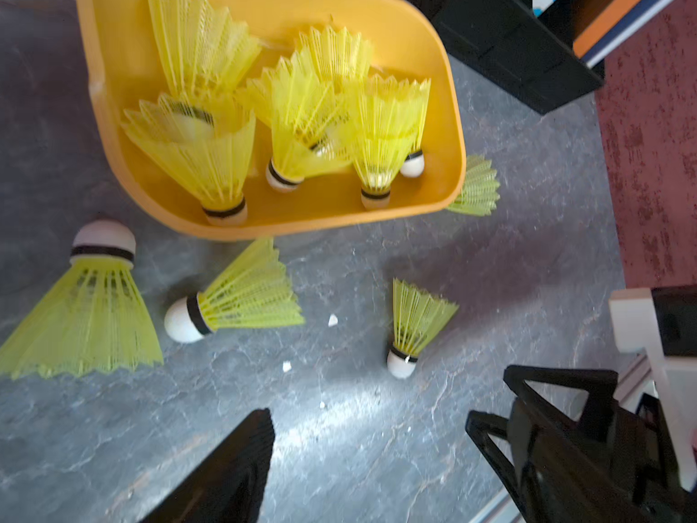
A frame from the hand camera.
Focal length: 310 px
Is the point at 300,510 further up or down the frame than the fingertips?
In the frame, the point at 300,510 appears further down.
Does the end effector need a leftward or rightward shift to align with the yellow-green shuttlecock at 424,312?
For the yellow-green shuttlecock at 424,312, it's right.
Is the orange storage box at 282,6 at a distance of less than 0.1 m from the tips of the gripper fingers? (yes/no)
No.
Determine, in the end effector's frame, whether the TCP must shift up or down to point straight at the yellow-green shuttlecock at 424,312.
Go down.
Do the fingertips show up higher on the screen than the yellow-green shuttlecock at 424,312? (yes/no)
No.
